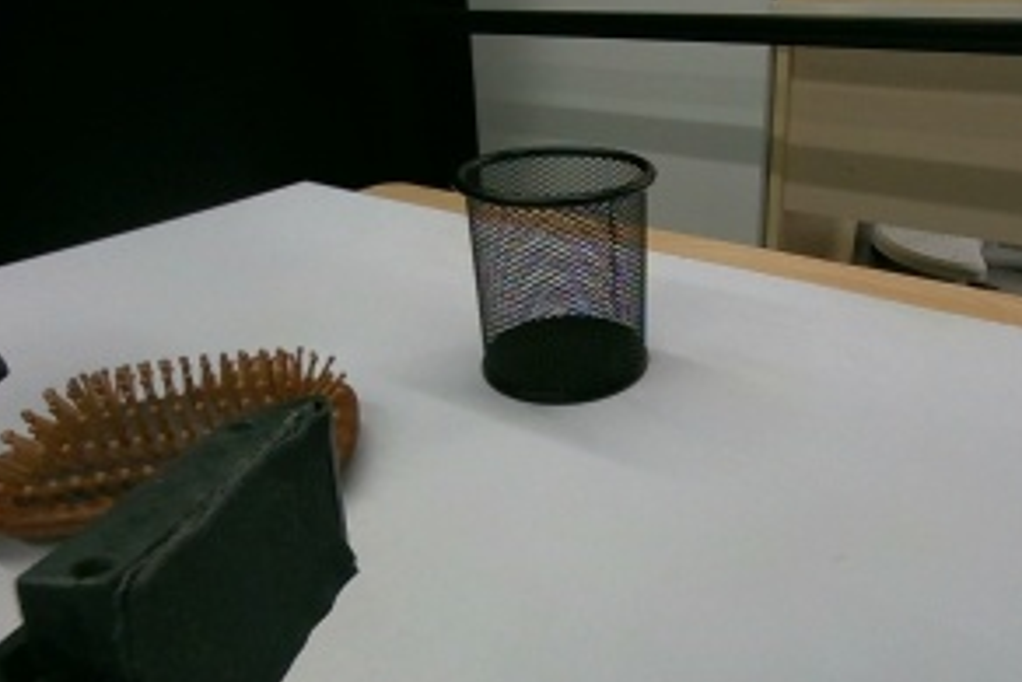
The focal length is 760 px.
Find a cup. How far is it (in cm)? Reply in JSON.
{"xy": [554, 197], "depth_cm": 30.0}
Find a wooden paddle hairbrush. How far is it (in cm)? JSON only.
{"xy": [131, 414], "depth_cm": 29.0}
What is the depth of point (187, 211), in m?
1.416
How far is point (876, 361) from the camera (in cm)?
37.6
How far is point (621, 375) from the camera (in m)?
0.354
